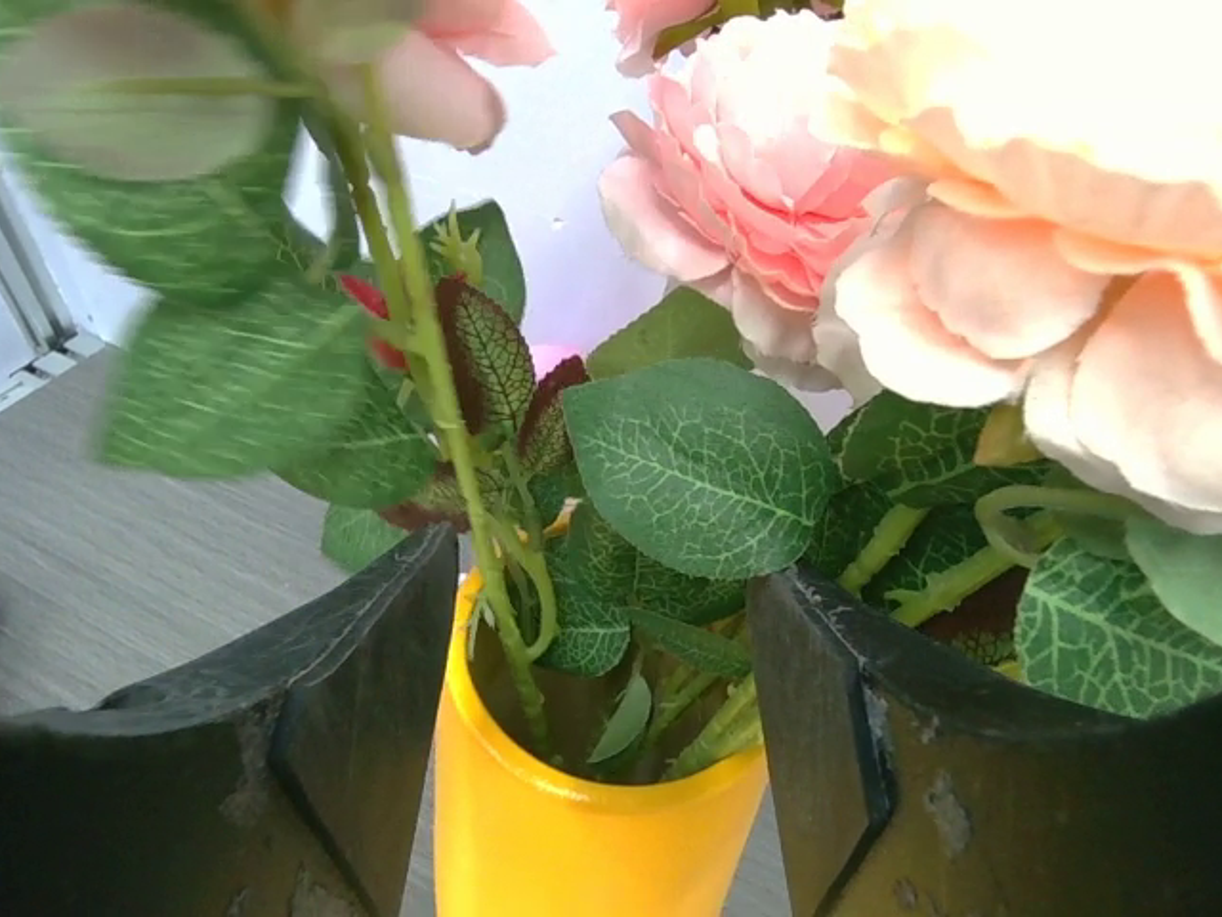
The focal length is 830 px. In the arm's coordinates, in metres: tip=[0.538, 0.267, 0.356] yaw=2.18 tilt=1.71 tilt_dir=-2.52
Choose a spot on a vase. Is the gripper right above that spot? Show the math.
Vase: at (560, 845)
Going straight down, the gripper lands at: (596, 554)
Error right in the picture ≈ -0.004 m
Error up in the picture ≈ -0.018 m
Picture right, in the arm's axes = (cos(yaw), sin(yaw)) = (cos(2.18), sin(2.18)) = (-0.572, 0.820)
Picture up, in the arm's axes = (-sin(yaw), cos(yaw)) = (-0.820, -0.572)
Move = error right * picture right + error up * picture up = -0.004 * (-0.572, 0.820) + (-0.018) * (-0.820, -0.572) = (0.017, 0.007) m
Target = tip + move = (0.538, 0.267) + (0.017, 0.007) = (0.555, 0.274) m
Distance to move = sqrt(0.017^2 + 0.007^2) = 0.018 m
Lined up (within 0.02 m)? 0.018 < 0.02, so yes
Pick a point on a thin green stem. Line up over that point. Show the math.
Thin green stem: at (892, 530)
Going straight down, the gripper lands at: (596, 554)
Error right in the picture ≈ 0.041 m
Error up in the picture ≈ -0.018 m (as if seen from straight overhead; perspective puts the point's pixel above the landing spot)
Picture right, in the arm's axes = (cos(yaw), sin(yaw)) = (cos(2.18), sin(2.18)) = (-0.572, 0.820)
Picture up, in the arm's axes = (-sin(yaw), cos(yaw)) = (-0.820, -0.572)
Move = error right * picture right + error up * picture up = 0.041 * (-0.572, 0.820) + (-0.018) * (-0.820, -0.572) = (-0.009, 0.044) m
Target = tip + move = (0.538, 0.267) + (-0.009, 0.044) = (0.529, 0.311) m
Distance to move = sqrt((-0.009)^2 + 0.044^2) = 0.045 m
Already lined up (within 0.02 m)? 0.045 >= 0.02, so no
